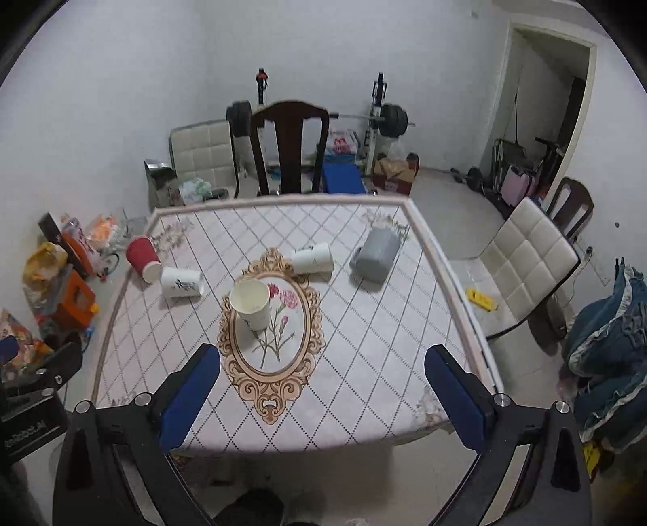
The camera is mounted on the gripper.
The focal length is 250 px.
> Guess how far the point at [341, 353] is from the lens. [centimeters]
Around 45.8 cm
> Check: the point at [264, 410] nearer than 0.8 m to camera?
Yes
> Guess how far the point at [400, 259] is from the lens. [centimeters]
Around 63.0 cm
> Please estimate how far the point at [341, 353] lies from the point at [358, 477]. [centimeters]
Around 80.2 cm
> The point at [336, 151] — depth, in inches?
Around 78.1 in
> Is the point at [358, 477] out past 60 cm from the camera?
Yes
